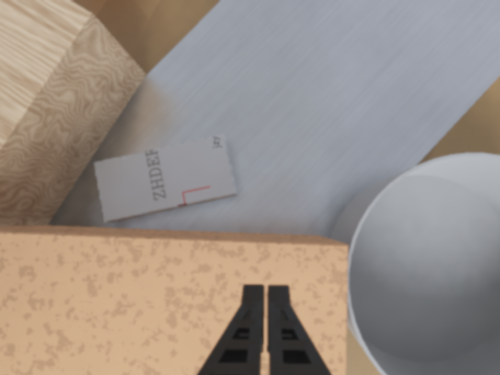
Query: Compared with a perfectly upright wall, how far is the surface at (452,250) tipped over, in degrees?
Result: 90 degrees
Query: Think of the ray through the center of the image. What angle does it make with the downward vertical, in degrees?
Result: 8 degrees
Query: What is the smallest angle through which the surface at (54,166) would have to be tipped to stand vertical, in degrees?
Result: 0 degrees
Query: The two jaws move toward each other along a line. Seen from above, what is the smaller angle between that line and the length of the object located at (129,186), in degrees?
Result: 13 degrees
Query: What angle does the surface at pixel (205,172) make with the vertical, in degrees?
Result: 90 degrees
